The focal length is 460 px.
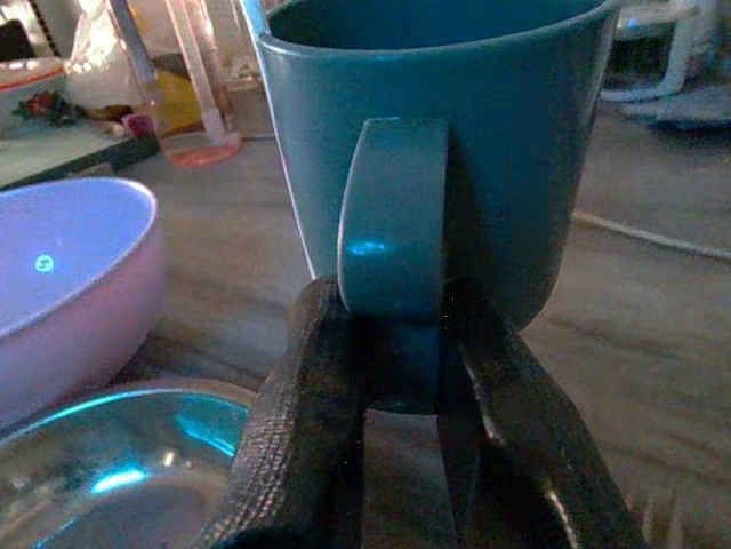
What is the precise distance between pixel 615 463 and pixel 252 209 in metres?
0.285

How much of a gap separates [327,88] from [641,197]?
0.865 ft

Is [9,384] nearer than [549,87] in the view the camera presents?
No

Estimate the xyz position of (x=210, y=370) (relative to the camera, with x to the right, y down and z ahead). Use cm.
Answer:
(-7.0, 4.5, 20.9)

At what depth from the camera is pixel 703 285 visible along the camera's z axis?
20.4 cm

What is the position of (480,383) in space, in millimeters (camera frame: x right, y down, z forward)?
(16, 16, 63)

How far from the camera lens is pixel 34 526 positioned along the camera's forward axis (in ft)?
0.491

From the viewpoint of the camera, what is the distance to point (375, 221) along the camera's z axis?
0.067m

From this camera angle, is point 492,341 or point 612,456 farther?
point 612,456

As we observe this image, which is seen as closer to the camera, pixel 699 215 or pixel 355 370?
pixel 355 370

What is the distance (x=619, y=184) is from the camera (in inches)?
11.77

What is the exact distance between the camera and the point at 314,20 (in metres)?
0.129

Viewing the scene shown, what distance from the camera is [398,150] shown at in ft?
0.246

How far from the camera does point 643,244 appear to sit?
0.239 m

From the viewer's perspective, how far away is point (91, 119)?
57.2cm

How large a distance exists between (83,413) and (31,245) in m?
0.117

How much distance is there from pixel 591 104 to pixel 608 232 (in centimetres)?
18.6

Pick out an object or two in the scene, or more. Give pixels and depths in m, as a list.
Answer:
- blue mug (457, 125): 0.080 m
